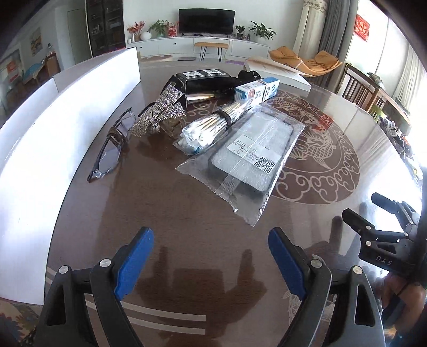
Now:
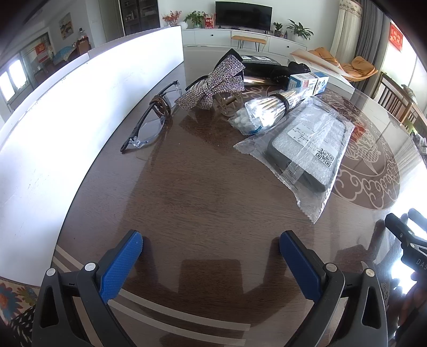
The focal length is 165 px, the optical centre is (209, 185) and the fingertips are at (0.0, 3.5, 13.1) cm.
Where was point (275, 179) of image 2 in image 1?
[212, 193]
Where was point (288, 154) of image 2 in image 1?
[226, 168]
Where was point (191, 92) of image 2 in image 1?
[140, 121]
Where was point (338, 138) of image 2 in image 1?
[282, 142]
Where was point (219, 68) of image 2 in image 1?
[161, 97]
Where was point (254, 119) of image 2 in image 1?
[192, 141]
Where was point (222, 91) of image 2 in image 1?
[165, 118]
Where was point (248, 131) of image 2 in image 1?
[190, 152]
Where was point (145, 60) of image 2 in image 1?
[102, 90]
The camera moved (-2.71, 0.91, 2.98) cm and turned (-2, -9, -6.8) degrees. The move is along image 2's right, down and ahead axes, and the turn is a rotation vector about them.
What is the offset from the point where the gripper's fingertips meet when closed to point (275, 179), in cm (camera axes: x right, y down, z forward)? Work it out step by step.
In image 1: (212, 193)
Lens distortion: too large to triangulate
Estimated depth: about 14.0 cm
Right of the camera: about 6.0 cm
Down from the camera: about -0.5 cm
Offset = (right, down, depth) - fingertips = (6.0, -0.5, 14.0) - (0.0, 3.5, 13.1) = (6.0, -4.0, 0.9) cm
Is that point where the fingertips would close? no
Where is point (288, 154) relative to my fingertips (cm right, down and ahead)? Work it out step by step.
In image 1: (226, 168)
Lens distortion: too large to triangulate
Estimated depth: about 14.1 cm
Right of the camera: about 7.5 cm
Down from the camera: about -3.0 cm
Offset = (right, down, depth) - fingertips = (7.5, -3.0, 14.1) - (0.0, 3.5, 13.1) = (7.5, -6.5, 1.0) cm
Is that point where the fingertips would close? no
